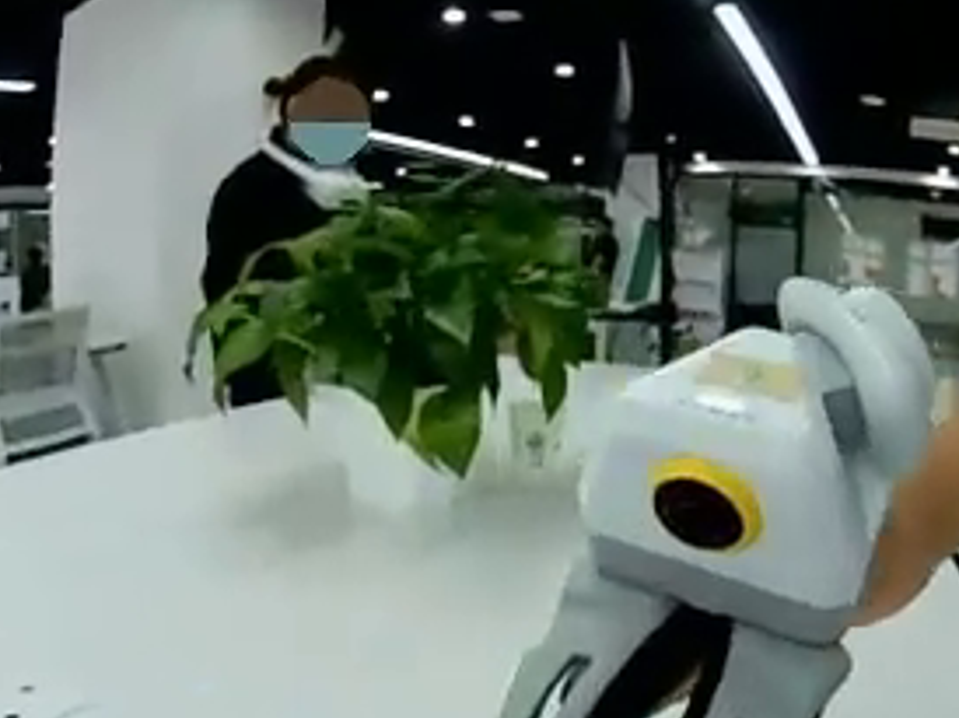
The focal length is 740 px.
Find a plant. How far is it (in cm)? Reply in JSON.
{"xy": [404, 299], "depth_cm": 60.3}
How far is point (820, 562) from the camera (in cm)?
15.8
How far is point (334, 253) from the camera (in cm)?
68.1
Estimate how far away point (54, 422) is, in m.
2.408
